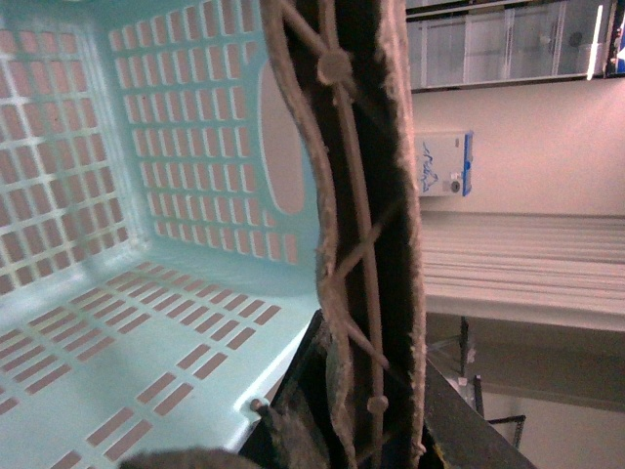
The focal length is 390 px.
<question>Taking 17 in as the threshold, is the pale teal basket at (147, 147) beyond it from the camera? (yes/no)</question>
<answer>No</answer>
